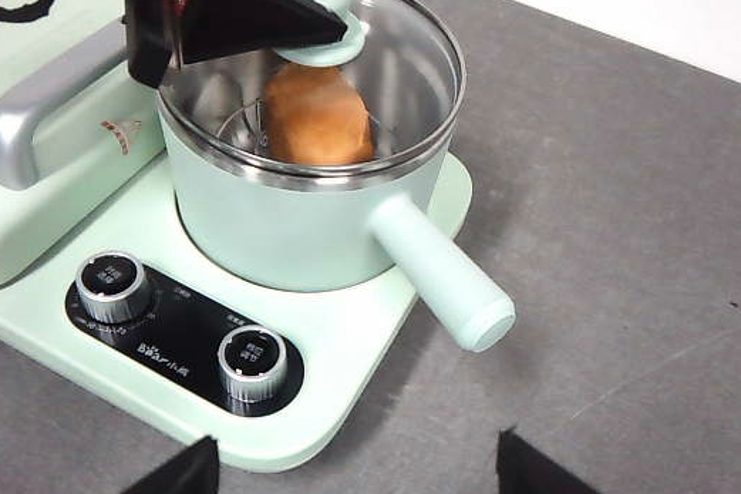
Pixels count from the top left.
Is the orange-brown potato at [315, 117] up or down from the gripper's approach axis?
Up.
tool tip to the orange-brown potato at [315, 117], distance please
~9.3 in.
